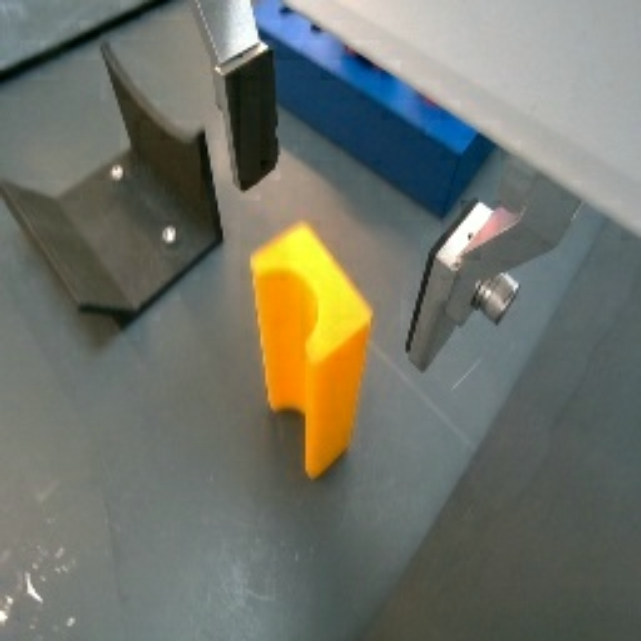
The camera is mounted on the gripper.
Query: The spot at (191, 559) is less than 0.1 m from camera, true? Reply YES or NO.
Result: NO
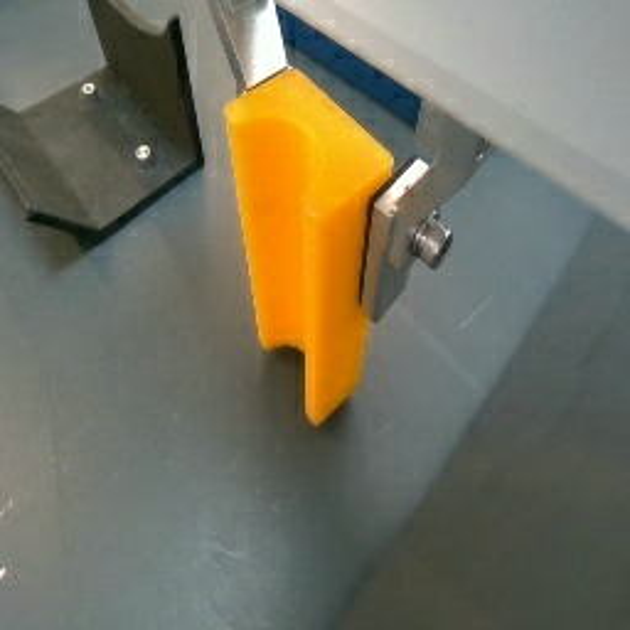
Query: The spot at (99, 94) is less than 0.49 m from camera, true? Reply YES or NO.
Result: YES
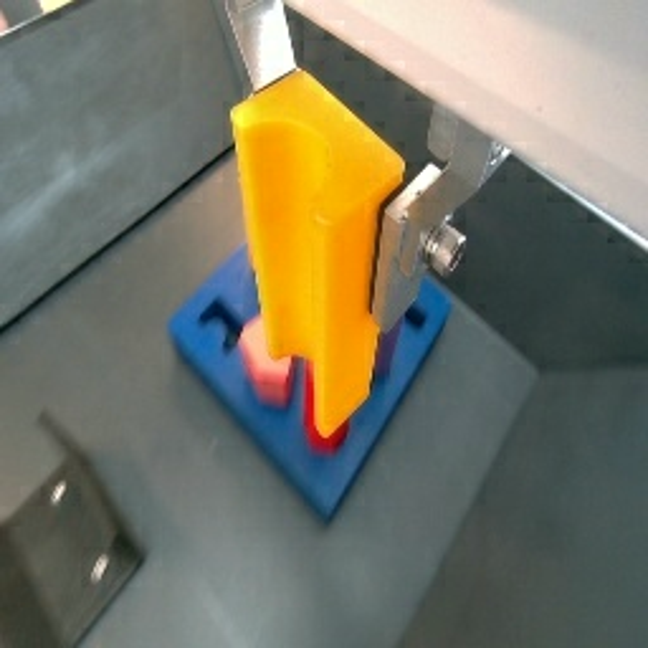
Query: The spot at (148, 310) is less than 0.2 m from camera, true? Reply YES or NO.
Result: NO
